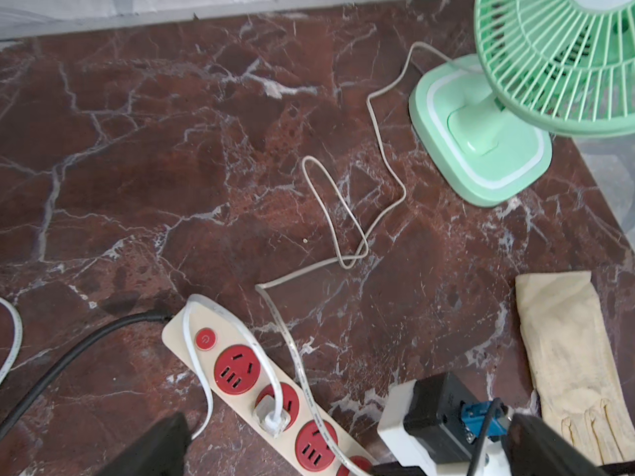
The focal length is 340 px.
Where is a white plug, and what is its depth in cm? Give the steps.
Location: (274, 425)
Edge pixels: (258, 403), (283, 430)
Apparent size = √((283 - 258)² + (430 - 403)²) = 37 px
Real size ≈ 2.9 cm
Distance = focal length × real size / apparent size = 340 × 2.9 / 37 = 26.6 cm
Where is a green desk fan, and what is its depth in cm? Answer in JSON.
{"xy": [619, 37], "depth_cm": 24.1}
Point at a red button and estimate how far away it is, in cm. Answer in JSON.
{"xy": [207, 336], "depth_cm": 28.1}
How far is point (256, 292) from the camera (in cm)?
33.1
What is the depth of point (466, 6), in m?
0.548
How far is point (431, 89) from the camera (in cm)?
44.4
